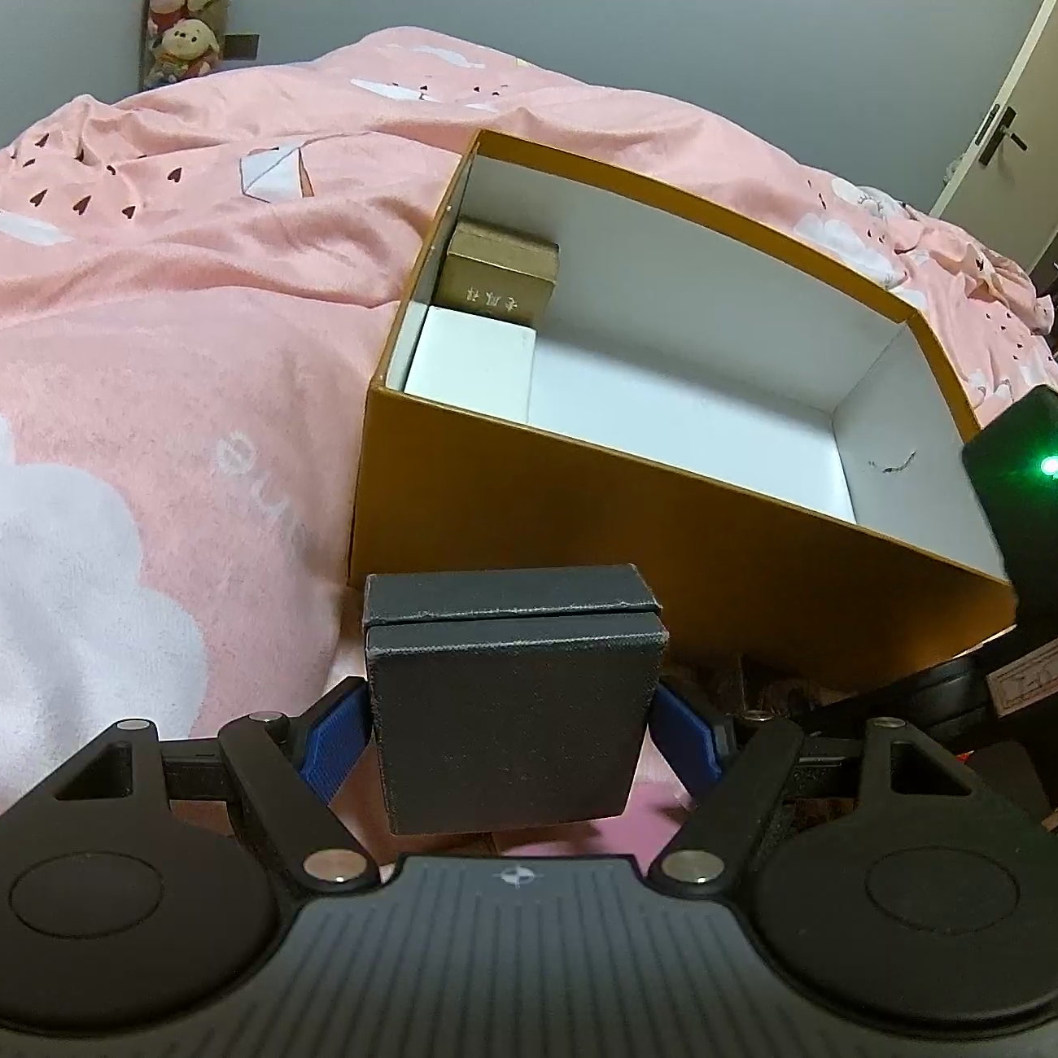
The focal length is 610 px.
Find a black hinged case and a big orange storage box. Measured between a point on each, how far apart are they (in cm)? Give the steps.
Black hinged case: at (510, 701), depth ≈ 13.2 cm
Big orange storage box: at (677, 522), depth ≈ 18.0 cm
Difference in the image plane ≈ 6.5 cm
Depth difference = 18.0 − 13.2 = 4.8 cm
Straight-line distance = √(difference in the image plane² + depth difference²) = √(6.5² + 4.8²) = 8.1 cm
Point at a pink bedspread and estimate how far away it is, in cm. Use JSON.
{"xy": [107, 326], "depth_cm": 17.5}
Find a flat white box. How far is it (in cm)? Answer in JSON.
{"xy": [469, 359], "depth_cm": 29.2}
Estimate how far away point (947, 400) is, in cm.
28.5
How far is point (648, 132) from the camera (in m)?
0.50
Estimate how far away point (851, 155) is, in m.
1.47
